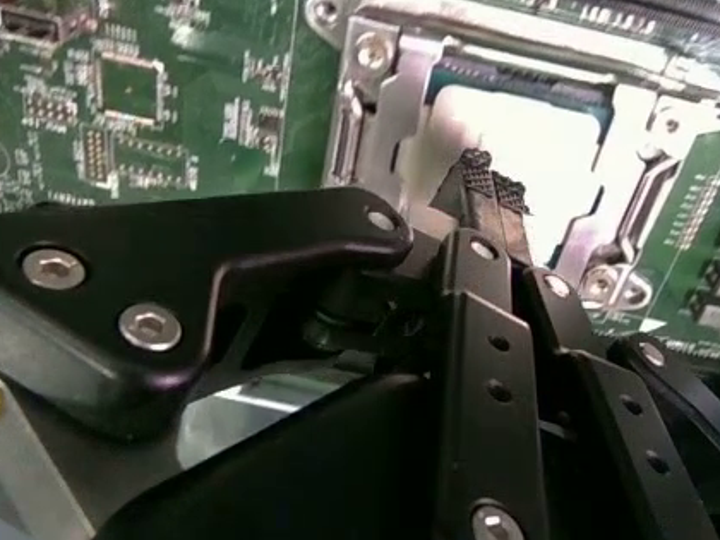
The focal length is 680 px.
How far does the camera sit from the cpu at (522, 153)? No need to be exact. About 6 inches
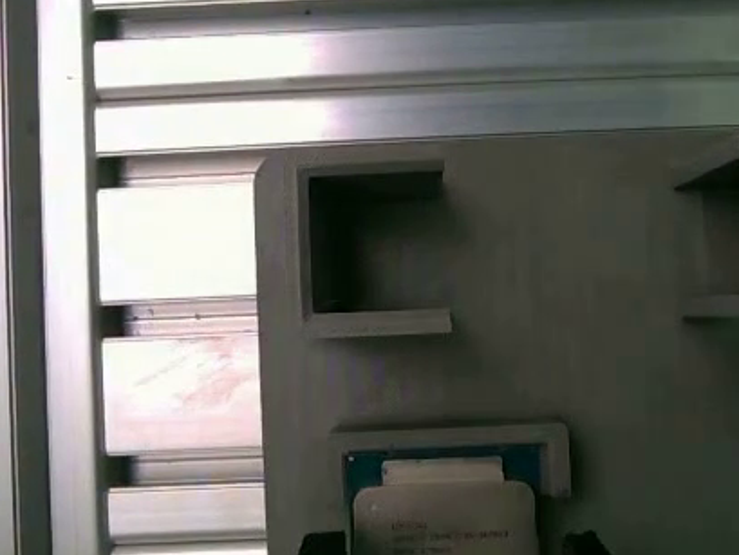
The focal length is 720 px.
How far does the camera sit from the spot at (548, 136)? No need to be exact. About 7 inches
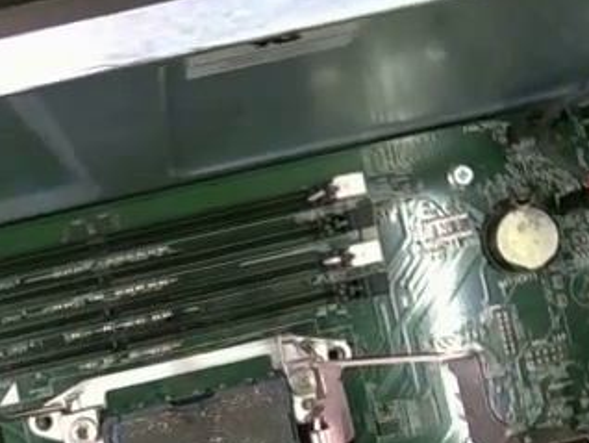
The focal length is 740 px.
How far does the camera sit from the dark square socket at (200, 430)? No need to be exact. About 9 inches
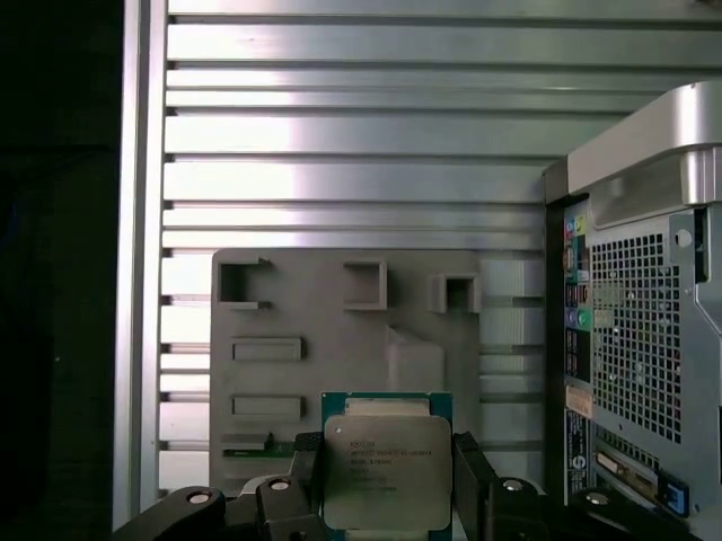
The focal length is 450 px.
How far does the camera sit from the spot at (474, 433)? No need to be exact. About 14 inches
